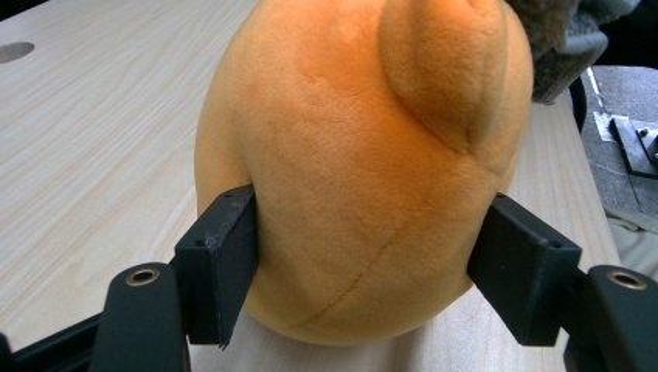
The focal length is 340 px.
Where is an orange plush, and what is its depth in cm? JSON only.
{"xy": [363, 115], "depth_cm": 6.9}
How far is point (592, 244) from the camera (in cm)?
16.6
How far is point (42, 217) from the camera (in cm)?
19.2
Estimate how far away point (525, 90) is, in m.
0.072
